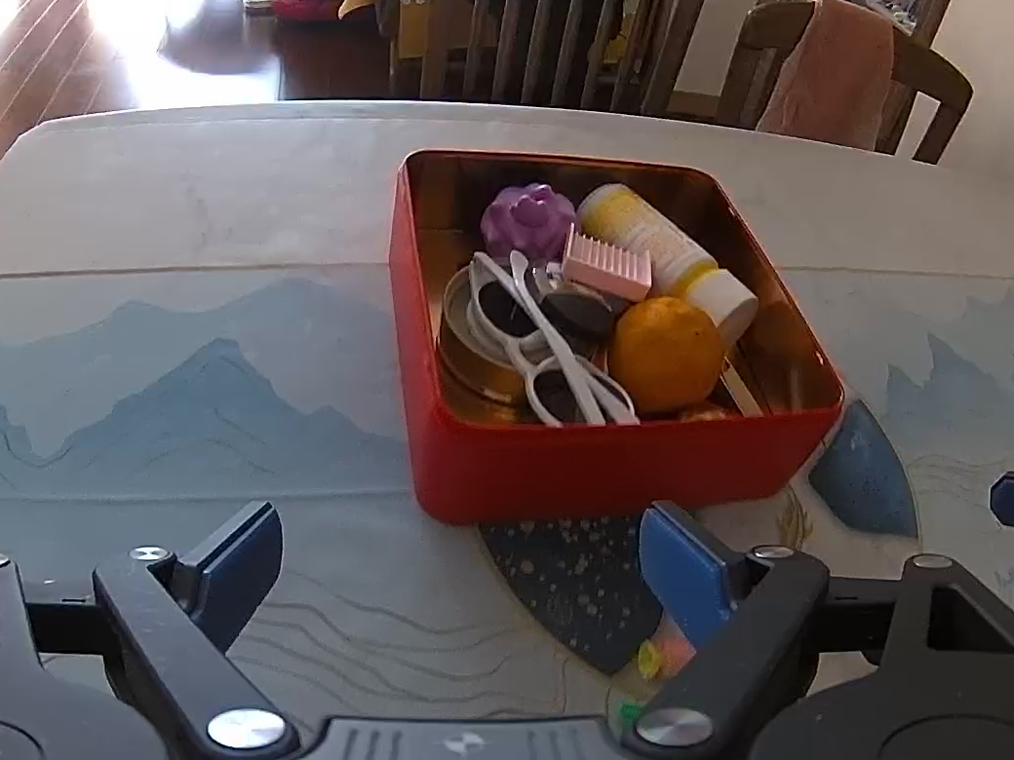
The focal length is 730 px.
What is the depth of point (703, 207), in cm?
39.8
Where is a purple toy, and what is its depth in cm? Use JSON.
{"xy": [531, 219], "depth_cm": 35.1}
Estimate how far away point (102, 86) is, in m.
1.960
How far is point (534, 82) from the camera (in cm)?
119.3
